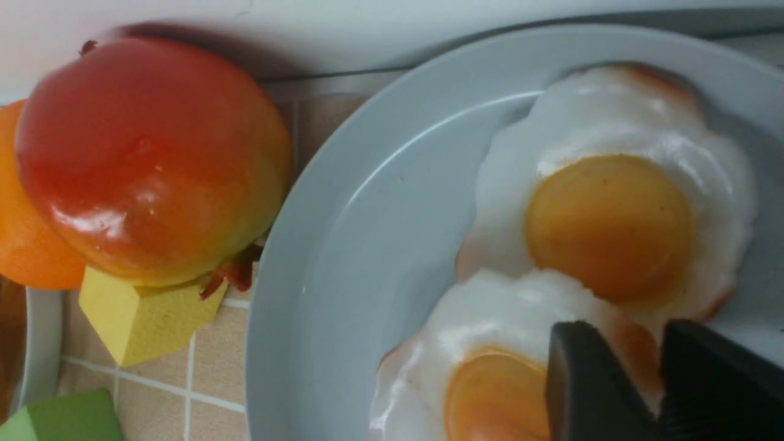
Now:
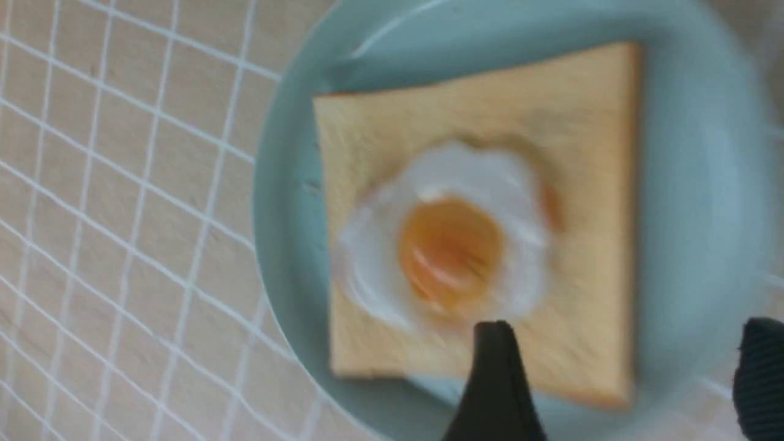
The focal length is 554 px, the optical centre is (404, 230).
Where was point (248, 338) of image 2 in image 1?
out of view
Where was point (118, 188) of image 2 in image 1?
out of view
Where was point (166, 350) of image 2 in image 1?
out of view
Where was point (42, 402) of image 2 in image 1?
out of view
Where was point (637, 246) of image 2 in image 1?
out of view
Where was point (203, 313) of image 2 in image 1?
out of view
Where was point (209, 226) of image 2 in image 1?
out of view
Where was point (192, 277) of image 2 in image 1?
out of view
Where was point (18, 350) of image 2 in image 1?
out of view
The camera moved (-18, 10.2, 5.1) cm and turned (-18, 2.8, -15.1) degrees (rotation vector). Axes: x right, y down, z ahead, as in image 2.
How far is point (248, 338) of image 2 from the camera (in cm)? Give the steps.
In image 1: out of view, so can't triangulate
Estimated depth ≈ 28.9 cm
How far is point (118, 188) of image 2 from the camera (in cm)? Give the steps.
In image 1: out of view, so can't triangulate
Estimated depth ≈ 32.0 cm
